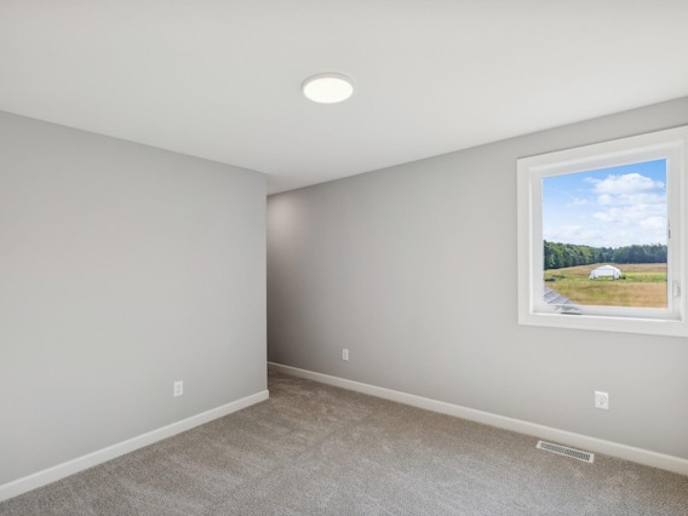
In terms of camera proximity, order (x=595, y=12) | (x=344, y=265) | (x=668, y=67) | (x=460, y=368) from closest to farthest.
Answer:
1. (x=595, y=12)
2. (x=668, y=67)
3. (x=460, y=368)
4. (x=344, y=265)

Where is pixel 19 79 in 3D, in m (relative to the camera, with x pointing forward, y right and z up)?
(1.87, -1.69, 0.93)

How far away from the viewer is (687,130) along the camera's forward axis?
235cm

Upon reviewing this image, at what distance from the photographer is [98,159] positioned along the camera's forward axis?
8.55 feet

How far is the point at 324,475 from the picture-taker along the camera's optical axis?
2.38 meters

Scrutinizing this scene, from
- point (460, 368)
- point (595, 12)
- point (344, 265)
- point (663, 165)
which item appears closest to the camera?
point (595, 12)

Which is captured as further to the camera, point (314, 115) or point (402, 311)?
point (402, 311)

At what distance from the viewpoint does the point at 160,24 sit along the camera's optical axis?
1.51m

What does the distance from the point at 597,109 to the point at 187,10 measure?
2.52m

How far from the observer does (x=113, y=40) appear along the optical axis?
160cm

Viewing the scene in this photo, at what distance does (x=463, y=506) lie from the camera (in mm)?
2095

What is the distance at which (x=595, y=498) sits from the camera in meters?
2.16

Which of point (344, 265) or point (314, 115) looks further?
point (344, 265)

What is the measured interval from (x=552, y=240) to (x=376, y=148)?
1565 mm

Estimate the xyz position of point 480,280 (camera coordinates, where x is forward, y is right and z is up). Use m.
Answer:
(3.20, 1.14, -0.19)

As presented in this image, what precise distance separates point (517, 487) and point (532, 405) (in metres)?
0.82

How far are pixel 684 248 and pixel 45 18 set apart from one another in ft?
11.5

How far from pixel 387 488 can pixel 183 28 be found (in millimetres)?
2622

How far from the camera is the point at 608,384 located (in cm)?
262

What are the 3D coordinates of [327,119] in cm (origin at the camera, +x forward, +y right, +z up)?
(253, -11, 94)

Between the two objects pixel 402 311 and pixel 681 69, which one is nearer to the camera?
pixel 681 69

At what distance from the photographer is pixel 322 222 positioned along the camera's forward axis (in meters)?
4.32

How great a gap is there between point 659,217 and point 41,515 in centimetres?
412
